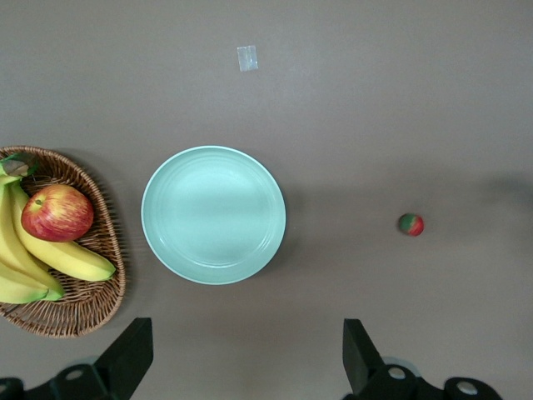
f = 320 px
left or right: which way does the pale mint plate at (213,206) go to reach the wicker basket at (87,304)? left
For grasp planning: is the width of the pale mint plate at (213,206) more than 10 cm? yes
To reach the pale mint plate at (213,206), which vertical direction in the picture must the wicker basket at (87,304) travel? up
